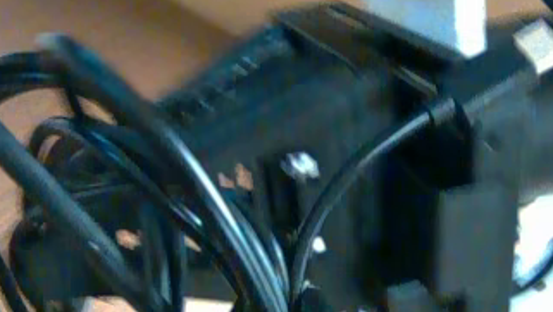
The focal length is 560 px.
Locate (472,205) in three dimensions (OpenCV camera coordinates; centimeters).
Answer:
(4.2, 1.1, 11.9)

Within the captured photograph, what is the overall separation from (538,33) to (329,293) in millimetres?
83

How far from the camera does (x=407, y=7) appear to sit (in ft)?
0.459

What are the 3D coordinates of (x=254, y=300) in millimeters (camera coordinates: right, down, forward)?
(-3, 22, 86)

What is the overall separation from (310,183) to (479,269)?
0.042 m

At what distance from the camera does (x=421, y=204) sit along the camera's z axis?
0.123m

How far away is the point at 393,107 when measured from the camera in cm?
12.6

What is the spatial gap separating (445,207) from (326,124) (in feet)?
0.101

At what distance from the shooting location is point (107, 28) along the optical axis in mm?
812

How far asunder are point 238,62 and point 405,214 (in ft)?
0.183

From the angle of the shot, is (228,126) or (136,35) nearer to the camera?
(228,126)

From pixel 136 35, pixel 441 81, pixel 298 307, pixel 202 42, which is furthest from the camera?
pixel 202 42

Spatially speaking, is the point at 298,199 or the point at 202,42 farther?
the point at 202,42

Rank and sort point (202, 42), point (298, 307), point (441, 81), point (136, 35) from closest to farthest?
point (298, 307) → point (441, 81) → point (136, 35) → point (202, 42)

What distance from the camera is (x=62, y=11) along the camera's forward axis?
795 millimetres

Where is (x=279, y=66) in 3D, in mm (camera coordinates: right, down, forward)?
(1, -22, 134)

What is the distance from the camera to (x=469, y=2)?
125 mm

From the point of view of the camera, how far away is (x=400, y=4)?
5.58 inches

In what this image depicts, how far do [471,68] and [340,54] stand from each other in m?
0.029

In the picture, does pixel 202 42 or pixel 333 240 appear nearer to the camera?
pixel 333 240

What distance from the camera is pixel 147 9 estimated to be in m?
0.903

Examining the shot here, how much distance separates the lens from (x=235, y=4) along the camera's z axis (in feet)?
3.068

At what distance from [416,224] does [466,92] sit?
3.2 centimetres
